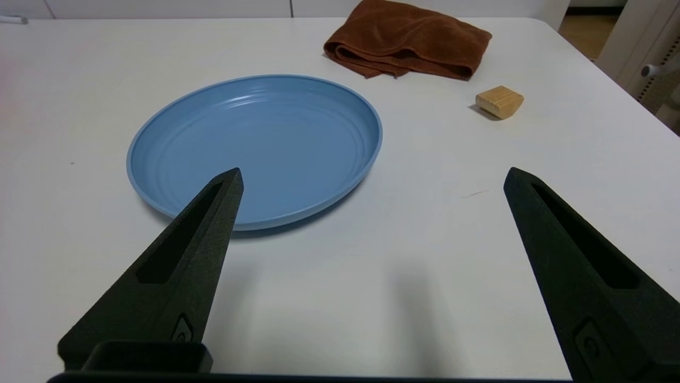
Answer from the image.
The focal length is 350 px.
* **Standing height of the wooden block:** 0.8 inches
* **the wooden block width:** 1.4 inches
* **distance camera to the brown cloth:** 17.1 inches
